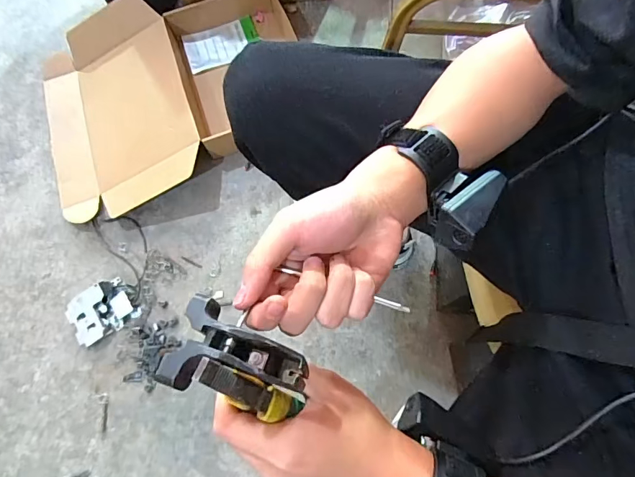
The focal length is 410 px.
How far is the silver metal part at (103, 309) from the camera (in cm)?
79.7
